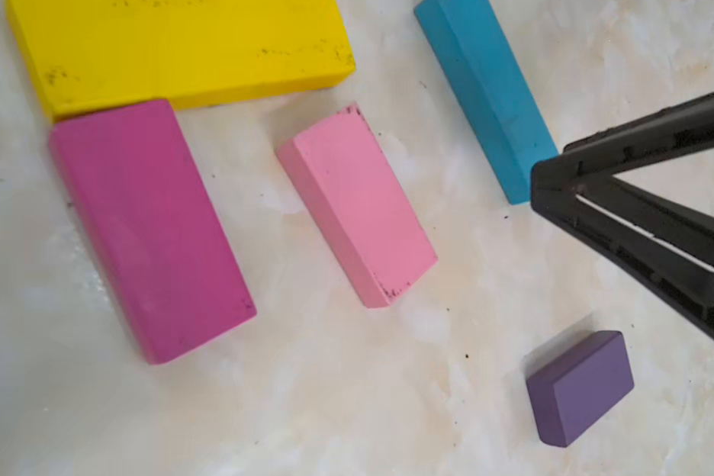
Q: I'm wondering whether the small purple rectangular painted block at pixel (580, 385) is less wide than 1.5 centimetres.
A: No.
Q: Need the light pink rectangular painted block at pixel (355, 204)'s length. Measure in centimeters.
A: The overall length of the light pink rectangular painted block at pixel (355, 204) works out to 5.8 centimetres.
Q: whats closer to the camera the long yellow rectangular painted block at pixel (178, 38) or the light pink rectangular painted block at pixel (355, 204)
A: Out of the long yellow rectangular painted block at pixel (178, 38) and the light pink rectangular painted block at pixel (355, 204), closest to the camera is the long yellow rectangular painted block.
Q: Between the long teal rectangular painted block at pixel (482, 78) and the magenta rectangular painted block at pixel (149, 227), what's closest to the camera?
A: Comparing the long teal rectangular painted block at pixel (482, 78) and the magenta rectangular painted block at pixel (149, 227), the smaller distance from the camera belongs to the magenta rectangular painted block.
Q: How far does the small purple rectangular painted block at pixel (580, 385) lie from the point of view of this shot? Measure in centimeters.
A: Relative to the camera, the small purple rectangular painted block at pixel (580, 385) sits at a depth of 22.9 centimetres.
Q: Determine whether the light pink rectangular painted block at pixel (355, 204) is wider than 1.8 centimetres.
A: Yes.
